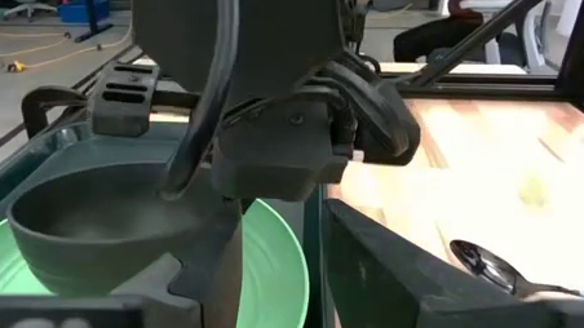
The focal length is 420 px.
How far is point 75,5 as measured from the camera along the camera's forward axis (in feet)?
13.870

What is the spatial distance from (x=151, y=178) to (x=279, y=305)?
5.31 inches

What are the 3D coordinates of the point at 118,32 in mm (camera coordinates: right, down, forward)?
(-1801, -1359, 4115)

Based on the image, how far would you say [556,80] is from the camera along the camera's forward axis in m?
0.681

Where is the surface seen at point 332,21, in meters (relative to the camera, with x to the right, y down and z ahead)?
(0.011, -0.039, 0.115)

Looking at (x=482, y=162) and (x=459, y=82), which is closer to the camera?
(x=482, y=162)

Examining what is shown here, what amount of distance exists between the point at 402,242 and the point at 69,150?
0.515 m

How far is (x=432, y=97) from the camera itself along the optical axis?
0.679 m

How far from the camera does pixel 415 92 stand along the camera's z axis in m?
0.679

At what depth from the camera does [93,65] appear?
3.276 metres

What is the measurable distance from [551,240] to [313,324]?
24.2 centimetres

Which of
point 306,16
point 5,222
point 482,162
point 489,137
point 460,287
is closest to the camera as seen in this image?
point 460,287

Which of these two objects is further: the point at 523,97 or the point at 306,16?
the point at 523,97

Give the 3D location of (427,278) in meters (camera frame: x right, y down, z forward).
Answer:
(0.021, 0.018, 0.069)

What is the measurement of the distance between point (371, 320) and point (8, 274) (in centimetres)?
32.6

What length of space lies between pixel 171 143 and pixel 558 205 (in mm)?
428

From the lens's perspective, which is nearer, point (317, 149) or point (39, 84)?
point (317, 149)

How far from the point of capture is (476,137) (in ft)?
1.861

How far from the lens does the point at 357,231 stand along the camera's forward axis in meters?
0.086

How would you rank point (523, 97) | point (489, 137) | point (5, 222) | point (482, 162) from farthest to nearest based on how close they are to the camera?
1. point (523, 97)
2. point (489, 137)
3. point (482, 162)
4. point (5, 222)

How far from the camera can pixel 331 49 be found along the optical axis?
11.9cm

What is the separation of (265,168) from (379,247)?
0.298 feet

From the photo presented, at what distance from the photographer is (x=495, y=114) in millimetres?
635
